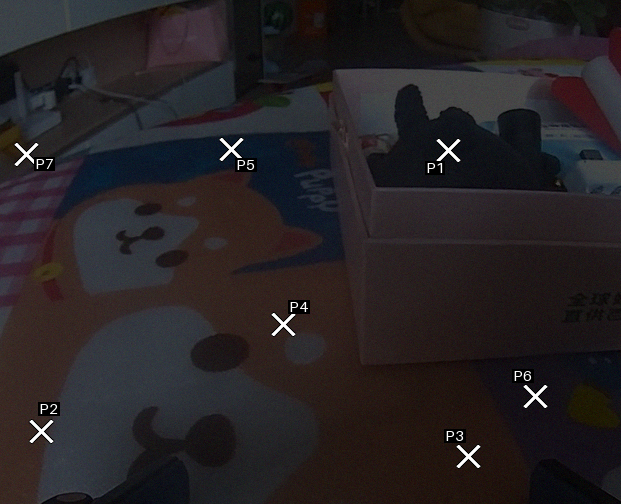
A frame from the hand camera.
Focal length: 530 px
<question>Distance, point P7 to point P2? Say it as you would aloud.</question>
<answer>One hundred thirty-eight centimetres.</answer>
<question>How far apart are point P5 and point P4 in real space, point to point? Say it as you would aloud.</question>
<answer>Twenty-one centimetres.</answer>
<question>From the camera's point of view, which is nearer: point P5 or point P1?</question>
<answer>Point P1.</answer>
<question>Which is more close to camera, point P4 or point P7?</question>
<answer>Point P4.</answer>
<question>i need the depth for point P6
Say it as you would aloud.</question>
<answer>Seventeen centimetres.</answer>
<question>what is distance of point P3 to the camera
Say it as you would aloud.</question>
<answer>Fifteen centimetres.</answer>
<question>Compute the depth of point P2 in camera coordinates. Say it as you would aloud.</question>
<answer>Seventeen centimetres.</answer>
